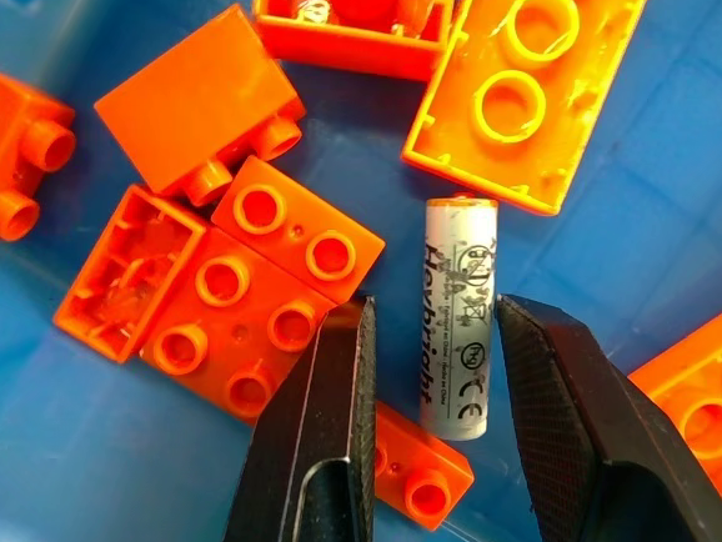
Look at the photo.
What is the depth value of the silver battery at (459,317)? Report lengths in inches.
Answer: Somewhere near 3.9 inches.
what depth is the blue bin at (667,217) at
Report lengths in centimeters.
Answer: The camera is 10.8 centimeters from the blue bin at (667,217).
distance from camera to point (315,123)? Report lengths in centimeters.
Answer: Its depth is about 10.4 centimeters.
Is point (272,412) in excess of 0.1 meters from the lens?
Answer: no
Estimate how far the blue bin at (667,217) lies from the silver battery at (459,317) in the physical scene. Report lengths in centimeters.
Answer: About 5.3 centimeters.
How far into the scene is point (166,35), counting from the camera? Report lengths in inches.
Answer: The depth is 3.9 inches.
